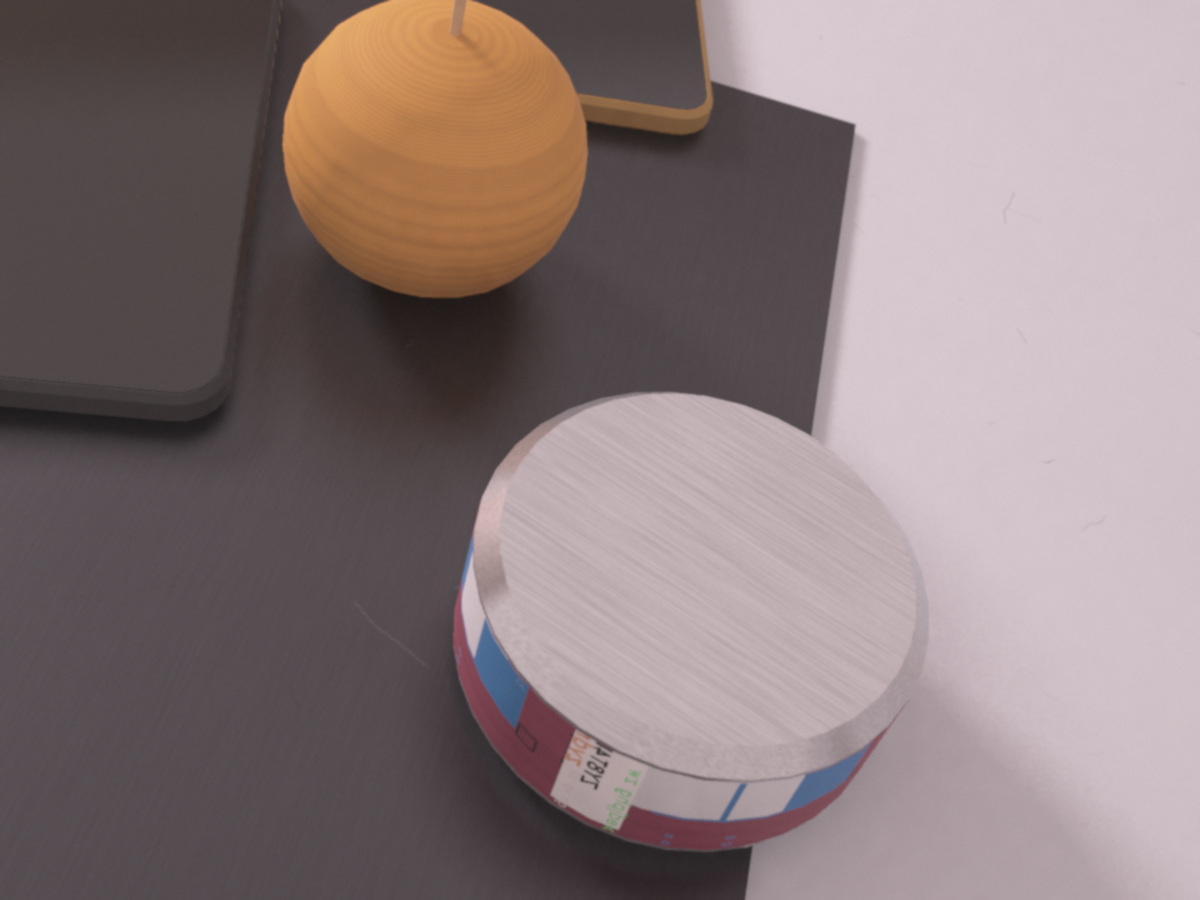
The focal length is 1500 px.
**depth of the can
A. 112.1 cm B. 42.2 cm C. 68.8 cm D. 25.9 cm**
D

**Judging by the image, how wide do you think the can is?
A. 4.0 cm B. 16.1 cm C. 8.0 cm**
C

